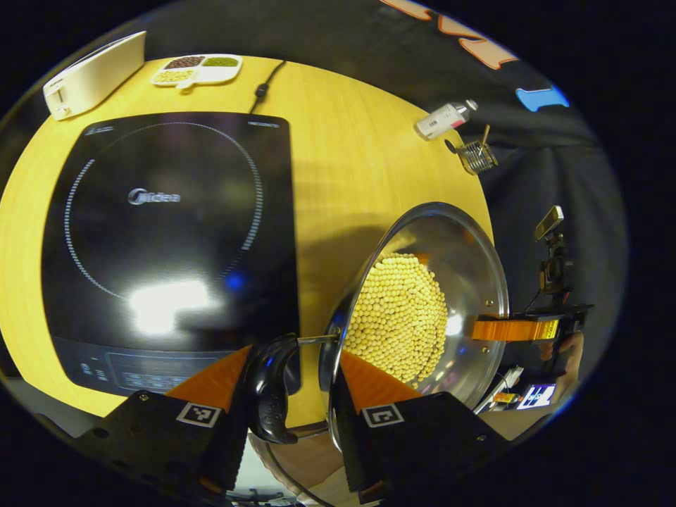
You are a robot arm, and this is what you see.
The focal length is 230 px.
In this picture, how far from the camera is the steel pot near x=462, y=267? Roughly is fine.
218 millimetres, roughly.
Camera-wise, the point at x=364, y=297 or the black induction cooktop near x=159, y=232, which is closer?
the black induction cooktop near x=159, y=232
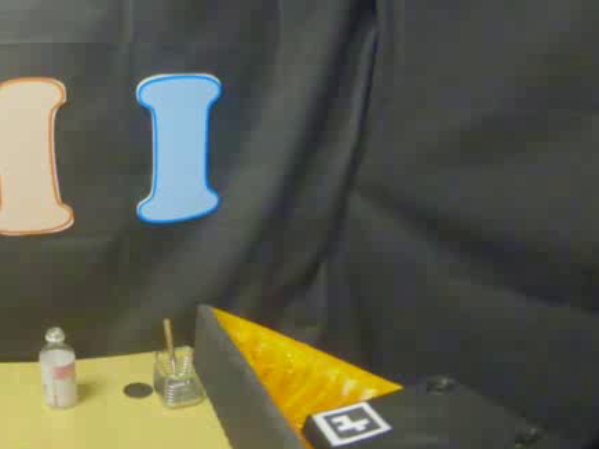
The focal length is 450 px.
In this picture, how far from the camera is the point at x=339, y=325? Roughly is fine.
1152 millimetres, roughly.
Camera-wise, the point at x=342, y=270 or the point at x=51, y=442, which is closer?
the point at x=51, y=442
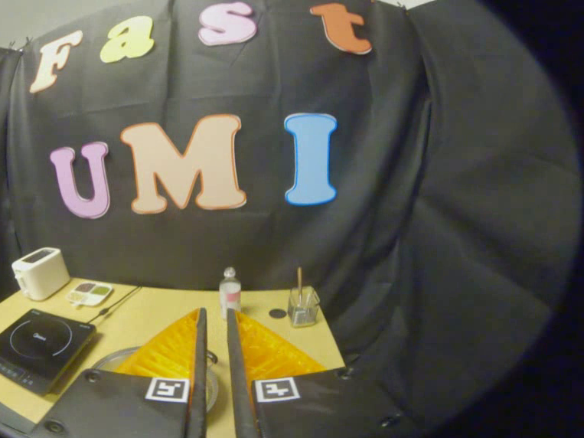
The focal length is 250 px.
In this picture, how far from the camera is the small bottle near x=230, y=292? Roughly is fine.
645 millimetres, roughly.
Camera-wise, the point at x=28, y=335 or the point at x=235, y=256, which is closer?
the point at x=28, y=335
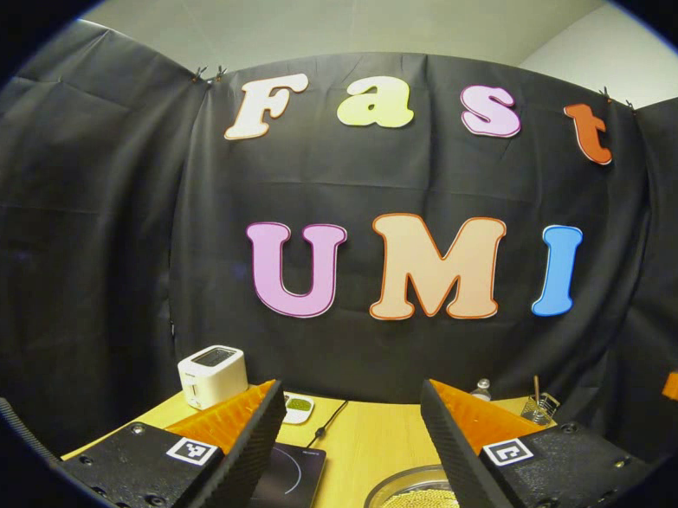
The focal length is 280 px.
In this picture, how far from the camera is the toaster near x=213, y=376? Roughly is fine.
574 millimetres, roughly.
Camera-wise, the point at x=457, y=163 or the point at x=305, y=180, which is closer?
the point at x=457, y=163
